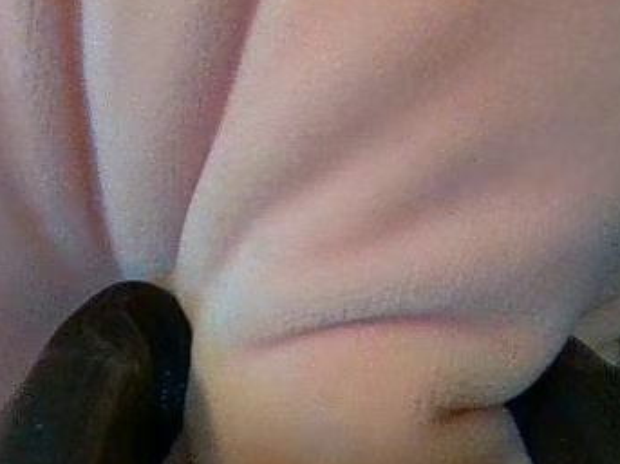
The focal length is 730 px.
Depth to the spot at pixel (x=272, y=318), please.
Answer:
The camera is 7.5 cm from the spot at pixel (x=272, y=318).
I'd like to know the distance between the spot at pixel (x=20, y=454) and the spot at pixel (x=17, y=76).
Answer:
Close to 4.3 cm.
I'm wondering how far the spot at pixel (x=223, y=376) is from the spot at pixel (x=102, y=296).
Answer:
Around 1.8 cm, point to point.
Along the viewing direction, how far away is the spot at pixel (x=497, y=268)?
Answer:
Depth: 7.0 cm.
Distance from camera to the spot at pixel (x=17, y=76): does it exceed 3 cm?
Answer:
Yep
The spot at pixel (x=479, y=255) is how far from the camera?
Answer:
About 6.9 cm.
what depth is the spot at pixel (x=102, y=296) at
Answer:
8.4 cm.
